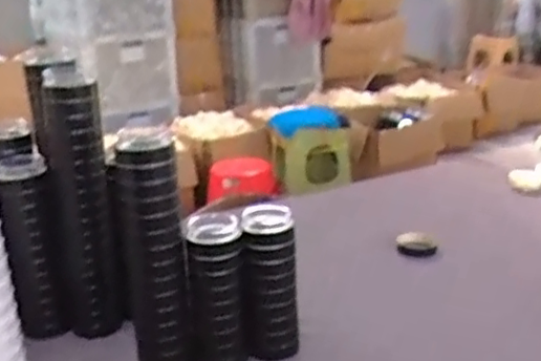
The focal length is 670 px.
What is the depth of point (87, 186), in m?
0.840
